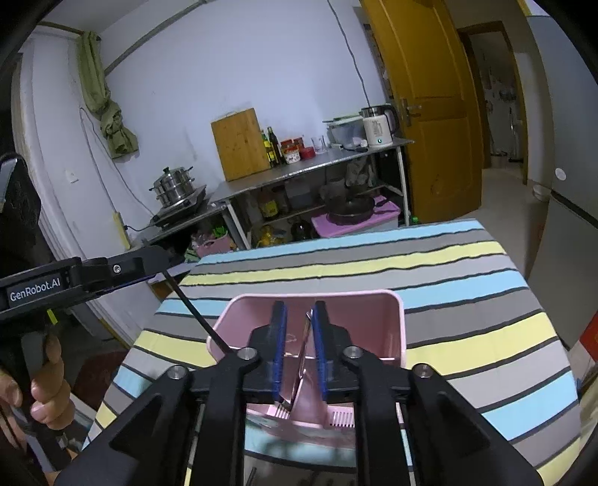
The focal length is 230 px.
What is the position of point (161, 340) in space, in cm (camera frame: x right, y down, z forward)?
(-26.9, 17.6, 37.3)

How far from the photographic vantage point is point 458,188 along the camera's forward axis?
1.432 m

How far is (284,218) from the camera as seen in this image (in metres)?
1.538

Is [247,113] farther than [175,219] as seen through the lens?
Yes

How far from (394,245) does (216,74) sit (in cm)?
155.0

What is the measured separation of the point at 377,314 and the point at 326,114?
157.1cm

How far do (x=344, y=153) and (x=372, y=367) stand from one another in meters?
1.301

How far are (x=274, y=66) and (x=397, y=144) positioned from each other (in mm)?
960

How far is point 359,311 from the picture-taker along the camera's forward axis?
173 mm

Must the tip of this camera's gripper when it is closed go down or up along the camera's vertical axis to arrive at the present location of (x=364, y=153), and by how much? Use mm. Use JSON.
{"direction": "up", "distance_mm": 549}

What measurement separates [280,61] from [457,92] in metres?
1.272

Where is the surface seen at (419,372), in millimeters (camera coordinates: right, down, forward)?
(42, 42, 64)

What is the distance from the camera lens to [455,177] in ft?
4.521

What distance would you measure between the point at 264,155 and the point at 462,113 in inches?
59.23

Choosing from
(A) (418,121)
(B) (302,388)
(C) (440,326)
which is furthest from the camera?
(A) (418,121)

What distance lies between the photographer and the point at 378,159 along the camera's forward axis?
1.472 meters

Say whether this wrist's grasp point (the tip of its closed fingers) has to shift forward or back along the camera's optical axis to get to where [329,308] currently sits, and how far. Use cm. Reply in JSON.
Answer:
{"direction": "forward", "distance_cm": 5.2}

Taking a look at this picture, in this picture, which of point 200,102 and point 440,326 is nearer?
point 440,326

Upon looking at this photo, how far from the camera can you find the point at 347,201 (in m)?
1.358

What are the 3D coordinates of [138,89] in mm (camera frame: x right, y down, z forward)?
(-1136, -1153, 1038)

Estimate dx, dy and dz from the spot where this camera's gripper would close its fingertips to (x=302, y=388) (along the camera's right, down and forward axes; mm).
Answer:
(3, 69, 24)

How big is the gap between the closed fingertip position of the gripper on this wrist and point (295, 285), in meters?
0.283

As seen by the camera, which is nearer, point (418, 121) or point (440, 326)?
point (440, 326)

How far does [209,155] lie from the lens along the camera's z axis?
140.3cm

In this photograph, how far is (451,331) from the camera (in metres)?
0.230

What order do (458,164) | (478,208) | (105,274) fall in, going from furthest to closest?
(478,208)
(458,164)
(105,274)

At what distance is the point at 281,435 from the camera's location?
18.9cm
